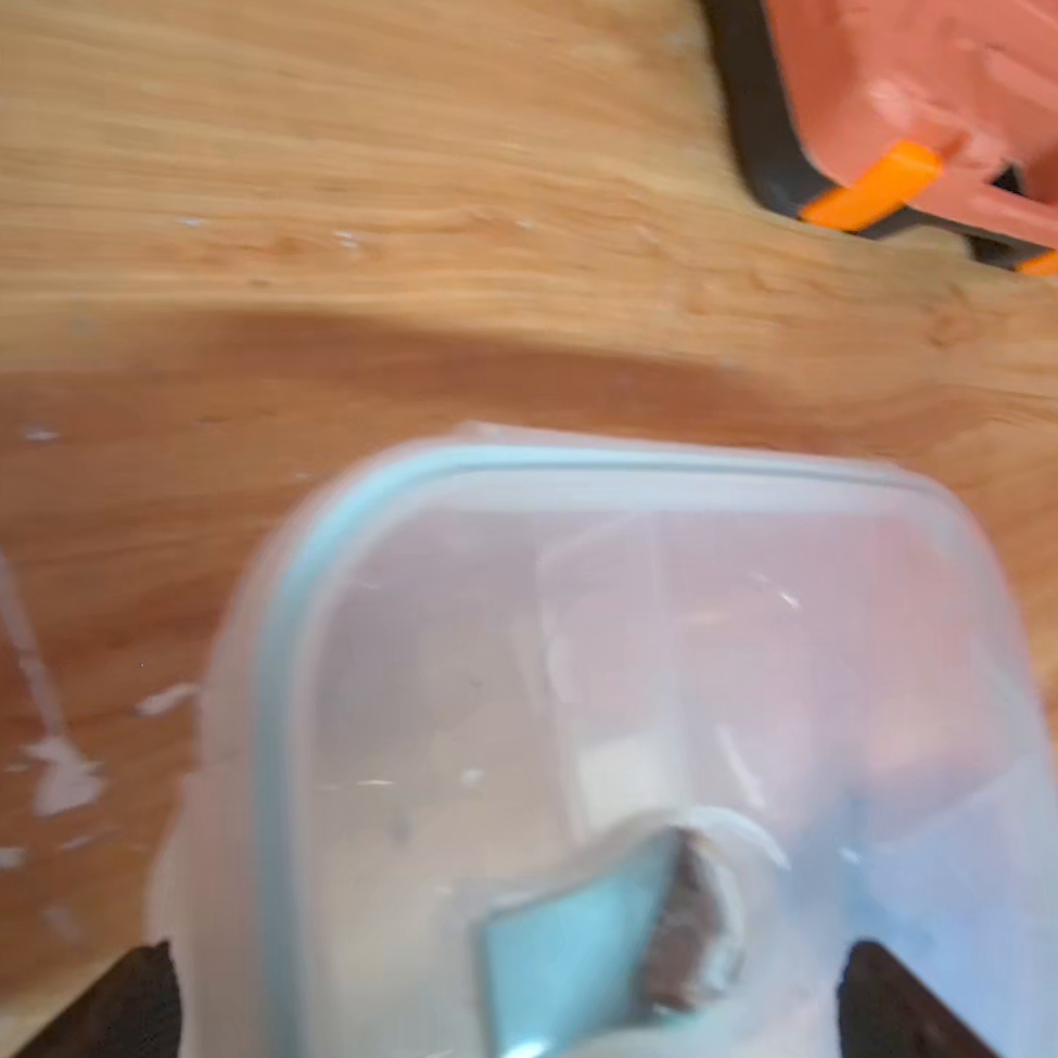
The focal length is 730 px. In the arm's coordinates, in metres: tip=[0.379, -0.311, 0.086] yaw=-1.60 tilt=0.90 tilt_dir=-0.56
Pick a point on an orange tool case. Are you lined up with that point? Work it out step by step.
Orange tool case: pixel (917, 62)
Spot straight below the gripper: (326, 910)
Error right in the image ≈ 0.166 m
Error up in the image ≈ 0.243 m
Image right, in the arm's axes = (cos(yaw), sin(yaw)) = (cos(-1.60), sin(-1.60)) = (-0.029, -1.000)
Image up, in the arm's axes = (-sin(yaw), cos(yaw)) = (1.000, -0.029)
Move = error right × image right + error up × image up = 0.166 × (-0.029, -1.000) + 0.243 × (1.000, -0.029) = (0.238, -0.173) m
Goal = tip + move = (0.379, -0.311) + (0.238, -0.173) = (0.617, -0.484) m
Length of the move = √(0.238² + (-0.173)²) = 0.294 m
Lined up (within 0.02 m)? 0.294 ≥ 0.02, so no
